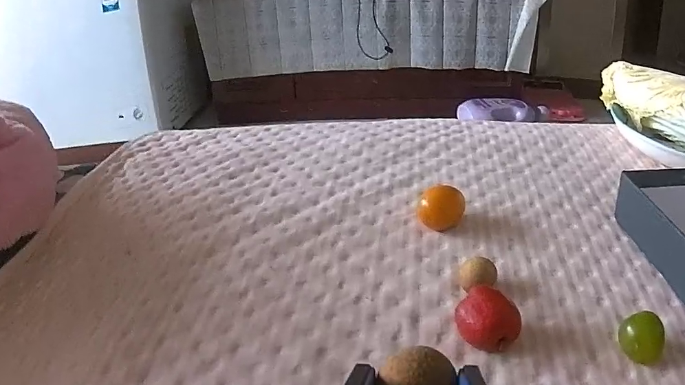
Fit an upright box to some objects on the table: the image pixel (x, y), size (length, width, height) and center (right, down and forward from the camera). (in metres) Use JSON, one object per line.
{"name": "red apple", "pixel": [486, 319], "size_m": [0.034, 0.024, 0.027], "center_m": [0.077, 0.070, 0.260]}

